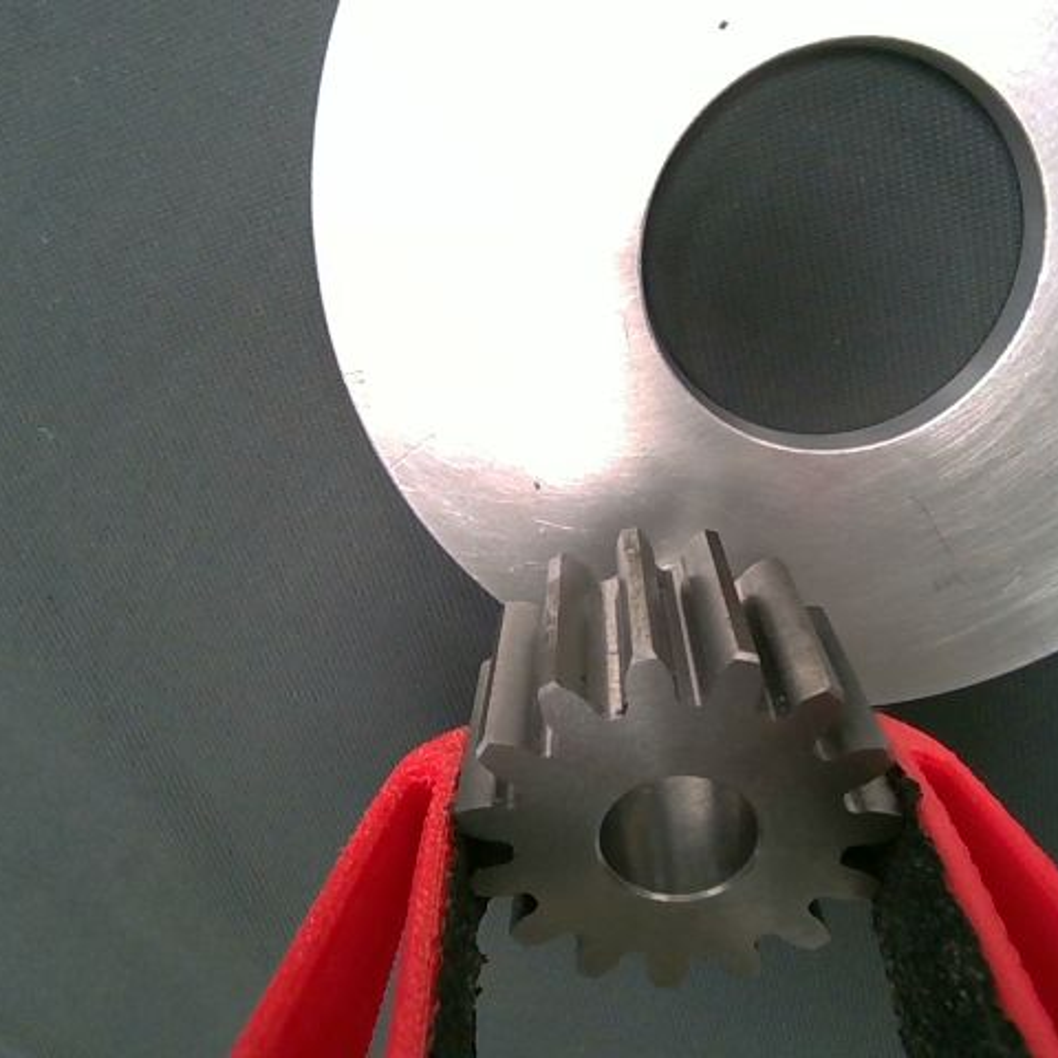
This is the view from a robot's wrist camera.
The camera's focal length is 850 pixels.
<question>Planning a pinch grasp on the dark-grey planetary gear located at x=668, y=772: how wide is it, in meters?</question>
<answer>around 0.039m</answer>
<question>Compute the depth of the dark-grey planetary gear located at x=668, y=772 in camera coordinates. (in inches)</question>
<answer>around 3.0in</answer>
